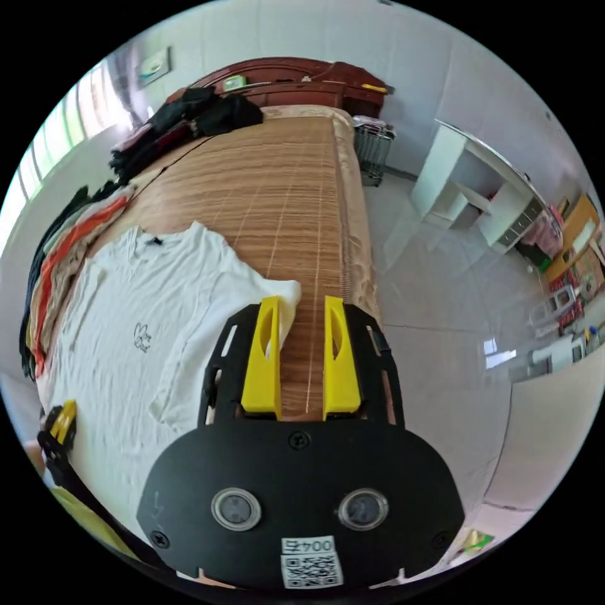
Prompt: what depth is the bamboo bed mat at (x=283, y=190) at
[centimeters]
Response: 33

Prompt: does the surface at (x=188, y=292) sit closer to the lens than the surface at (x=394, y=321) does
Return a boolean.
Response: true

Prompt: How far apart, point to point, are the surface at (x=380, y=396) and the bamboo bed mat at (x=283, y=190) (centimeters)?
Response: 39

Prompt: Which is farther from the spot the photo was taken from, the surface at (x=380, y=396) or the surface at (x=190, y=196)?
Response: surface at (x=190, y=196)

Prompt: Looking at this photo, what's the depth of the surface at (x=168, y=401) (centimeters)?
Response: 15

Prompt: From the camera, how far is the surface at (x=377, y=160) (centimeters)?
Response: 116

